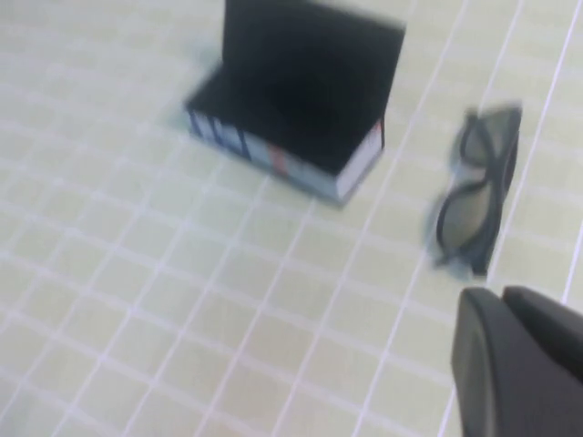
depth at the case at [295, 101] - 46.2 cm
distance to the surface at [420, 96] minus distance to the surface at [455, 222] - 6.9 cm
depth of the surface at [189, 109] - 48.3 cm
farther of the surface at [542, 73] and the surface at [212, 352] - The surface at [542, 73]
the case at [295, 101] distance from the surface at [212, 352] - 21.5 cm
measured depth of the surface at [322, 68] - 43.6 cm
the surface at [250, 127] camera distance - 45.8 cm
